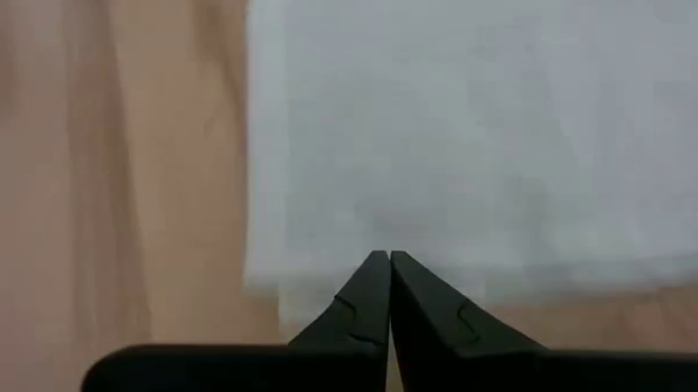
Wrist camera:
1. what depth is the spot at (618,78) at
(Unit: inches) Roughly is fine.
5 inches
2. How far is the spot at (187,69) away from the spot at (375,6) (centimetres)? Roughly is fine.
8 centimetres
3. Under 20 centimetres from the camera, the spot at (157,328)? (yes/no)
yes
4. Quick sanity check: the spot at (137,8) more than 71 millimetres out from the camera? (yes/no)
yes
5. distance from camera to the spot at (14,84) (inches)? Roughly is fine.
7 inches
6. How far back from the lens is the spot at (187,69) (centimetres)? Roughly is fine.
16 centimetres
